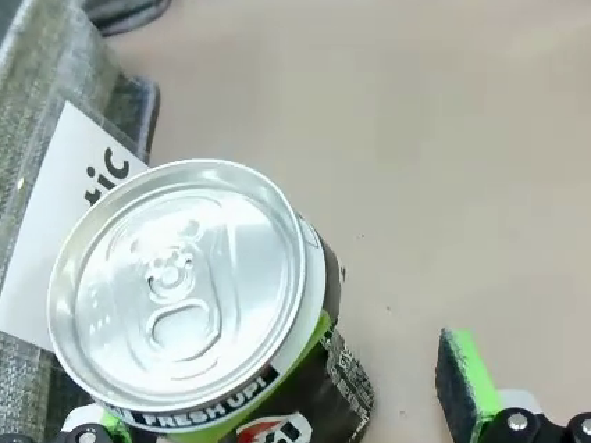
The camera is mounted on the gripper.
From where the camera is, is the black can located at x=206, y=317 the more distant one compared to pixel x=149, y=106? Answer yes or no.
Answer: No
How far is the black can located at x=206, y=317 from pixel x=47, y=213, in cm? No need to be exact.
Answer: That's roughly 13 centimetres.
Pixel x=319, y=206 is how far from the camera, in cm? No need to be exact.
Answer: It's about 25 centimetres away.
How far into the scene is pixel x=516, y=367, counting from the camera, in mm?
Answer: Looks like 191 millimetres.
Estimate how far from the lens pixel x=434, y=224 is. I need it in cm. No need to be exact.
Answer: It's about 23 centimetres away.
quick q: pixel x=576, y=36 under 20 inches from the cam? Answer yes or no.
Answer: Yes
